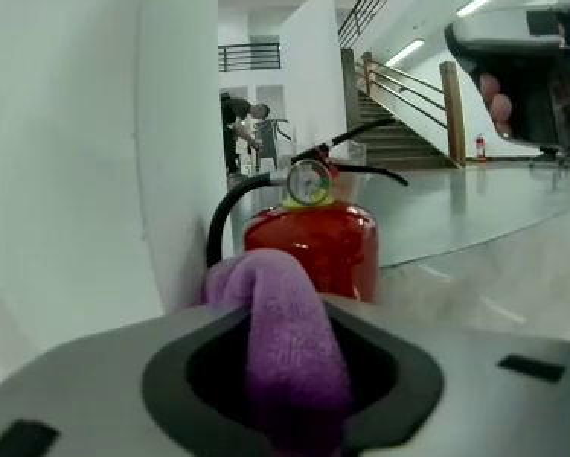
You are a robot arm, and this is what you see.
**Question:** Does pixel column 232, row 52 lie beyond 1000 cm of the camera? True or false?
**Answer:** false

**Question:** What's the z-distance of pixel column 197, row 291 from the camera?
**Answer:** about 17.8 cm

**Question:** What's the distance to pixel column 429, row 341 from the camera position?
**Answer:** about 6.7 cm

**Question:** Need the farther of pixel column 209, row 137 and pixel column 119, row 282 from the camera.
**Answer:** pixel column 209, row 137

**Question:** Need to know the nearer one: pixel column 262, row 302 or pixel column 336, row 177.
**Answer:** pixel column 262, row 302

